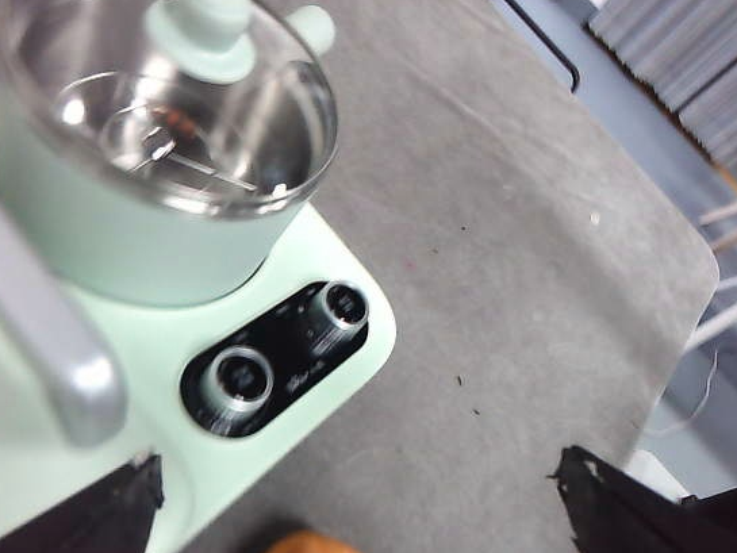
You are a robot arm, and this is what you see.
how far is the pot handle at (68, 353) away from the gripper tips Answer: 147 mm
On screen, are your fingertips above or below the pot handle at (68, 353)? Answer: below
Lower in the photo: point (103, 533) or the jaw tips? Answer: point (103, 533)
